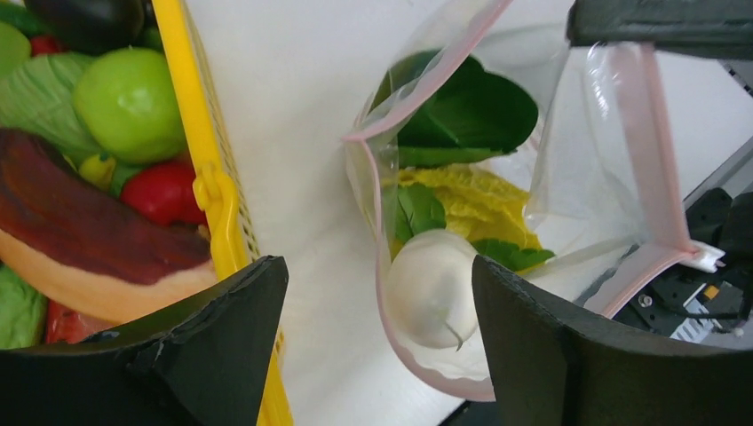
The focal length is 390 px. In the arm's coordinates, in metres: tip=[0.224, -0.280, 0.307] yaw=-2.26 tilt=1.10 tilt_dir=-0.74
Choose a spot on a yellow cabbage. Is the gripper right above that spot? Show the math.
Yellow cabbage: pixel (479, 204)
Spot straight below the gripper: (358, 290)
Offset right in the image ≈ 0.090 m
Offset up in the image ≈ 0.061 m
Image right, in the arm's axes = (cos(yaw), sin(yaw)) = (cos(-2.26), sin(-2.26)) = (-0.636, -0.772)
Image up, in the arm's axes = (-sin(yaw), cos(yaw)) = (0.772, -0.636)
Move = offset right × image right + offset up × image up = 0.090 × (-0.636, -0.772) + 0.061 × (0.772, -0.636) = (-0.010, -0.108) m
Goal = tip + move = (0.224, -0.280) + (-0.010, -0.108) = (0.214, -0.388) m
Distance to move = √((-0.010)² + (-0.108)²) = 0.108 m
Lined up (within 0.02 m)? 0.108 ≥ 0.02, so no
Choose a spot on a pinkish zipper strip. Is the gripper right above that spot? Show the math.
Pinkish zipper strip: pixel (653, 151)
Spot straight below the gripper: (358, 290)
Offset right in the image ≈ 0.097 m
Offset up in the image ≈ 0.038 m
Image right, in the arm's axes = (cos(yaw), sin(yaw)) = (cos(-2.26), sin(-2.26)) = (-0.636, -0.772)
Image up, in the arm's axes = (-sin(yaw), cos(yaw)) = (0.772, -0.636)
Move = offset right × image right + offset up × image up = 0.097 × (-0.636, -0.772) + 0.038 × (0.772, -0.636) = (-0.032, -0.099) m
Goal = tip + move = (0.224, -0.280) + (-0.032, -0.099) = (0.192, -0.379) m
Distance to move = √((-0.032)² + (-0.099)²) = 0.104 m
Lined up (within 0.02 m)? 0.104 ≥ 0.02, so no
